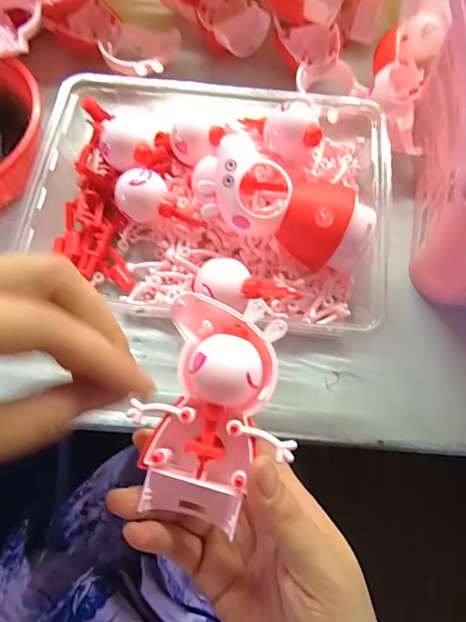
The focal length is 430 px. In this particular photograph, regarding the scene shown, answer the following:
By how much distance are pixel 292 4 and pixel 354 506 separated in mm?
830

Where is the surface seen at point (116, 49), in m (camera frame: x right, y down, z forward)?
(-0.098, -0.221, 0.364)

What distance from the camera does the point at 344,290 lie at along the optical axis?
277mm

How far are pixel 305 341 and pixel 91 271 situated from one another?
0.479 feet

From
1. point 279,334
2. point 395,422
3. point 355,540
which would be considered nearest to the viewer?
point 279,334

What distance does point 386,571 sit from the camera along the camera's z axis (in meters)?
0.770

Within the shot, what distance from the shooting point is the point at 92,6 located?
355 millimetres

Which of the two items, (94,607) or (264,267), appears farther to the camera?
(94,607)

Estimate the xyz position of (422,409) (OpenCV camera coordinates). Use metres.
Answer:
(0.116, 0.060, 0.265)

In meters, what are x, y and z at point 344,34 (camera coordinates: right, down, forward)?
(0.093, -0.230, 0.358)

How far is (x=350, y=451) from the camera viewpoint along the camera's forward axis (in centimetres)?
87.2

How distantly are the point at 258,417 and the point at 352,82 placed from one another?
0.871 feet

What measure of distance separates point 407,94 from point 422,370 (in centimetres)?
20.8

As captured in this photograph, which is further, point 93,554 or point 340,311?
point 93,554

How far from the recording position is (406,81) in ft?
1.112

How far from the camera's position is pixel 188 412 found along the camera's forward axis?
19.5 centimetres

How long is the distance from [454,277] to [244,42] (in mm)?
256

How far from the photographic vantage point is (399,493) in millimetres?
794

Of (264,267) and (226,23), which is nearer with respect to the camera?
(264,267)

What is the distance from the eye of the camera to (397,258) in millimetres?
302

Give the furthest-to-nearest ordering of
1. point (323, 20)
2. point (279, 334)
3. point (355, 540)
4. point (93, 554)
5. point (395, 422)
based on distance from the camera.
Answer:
point (355, 540) → point (93, 554) → point (323, 20) → point (395, 422) → point (279, 334)

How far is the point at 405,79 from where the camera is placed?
0.338 m

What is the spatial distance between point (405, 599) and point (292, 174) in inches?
30.65
